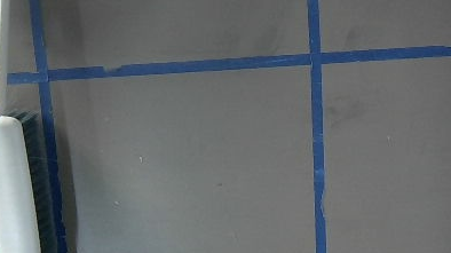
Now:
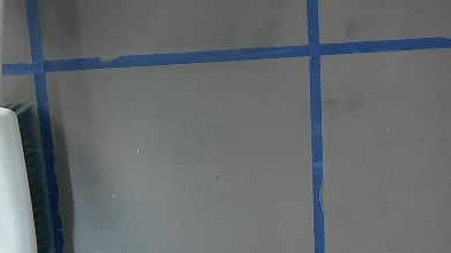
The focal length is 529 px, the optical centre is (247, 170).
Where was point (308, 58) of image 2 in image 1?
[309, 67]
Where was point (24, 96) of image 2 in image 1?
[28, 105]
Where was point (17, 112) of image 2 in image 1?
[22, 121]
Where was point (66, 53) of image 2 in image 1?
[70, 62]
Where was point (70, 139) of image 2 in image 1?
[74, 147]
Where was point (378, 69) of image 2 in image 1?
[378, 77]
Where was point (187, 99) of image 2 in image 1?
[189, 107]
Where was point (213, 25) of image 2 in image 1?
[215, 35]
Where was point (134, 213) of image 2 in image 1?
[137, 220]
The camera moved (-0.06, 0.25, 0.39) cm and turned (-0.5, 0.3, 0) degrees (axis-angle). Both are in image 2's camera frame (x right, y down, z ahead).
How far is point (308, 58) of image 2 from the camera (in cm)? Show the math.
Match in image 1: (309, 67)
Lens distortion: small
With the camera's turn undone = (309, 67) rotated by (0.5, -0.3, 0) degrees = (306, 62)
Shift in y = 62 − 58 = 4 px, too small to triangulate
Depth by eye ≈ 47.2 cm
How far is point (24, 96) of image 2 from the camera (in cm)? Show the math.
Match in image 1: (28, 105)
Lens distortion: small
With the camera's turn undone = (28, 105) rotated by (0.5, -0.3, 0) degrees = (25, 100)
Shift in y = 100 − 96 = 4 px, too small to triangulate
Depth by eye ≈ 46.9 cm
